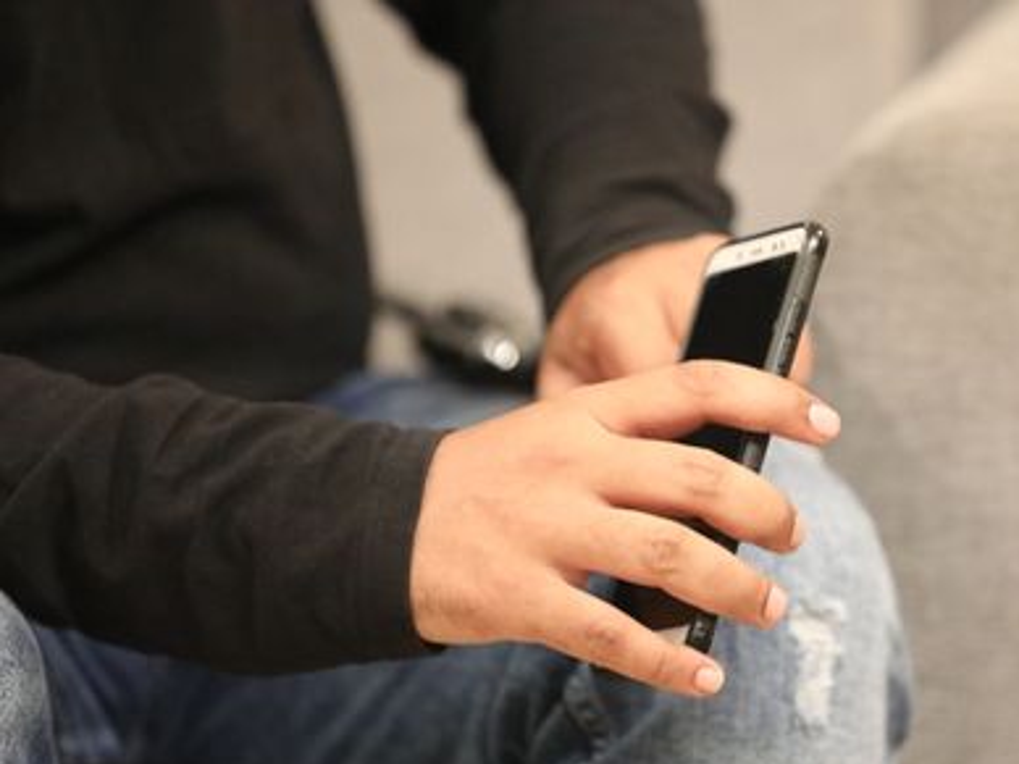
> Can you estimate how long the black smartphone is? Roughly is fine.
~15 cm
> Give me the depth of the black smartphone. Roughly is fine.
~98 cm
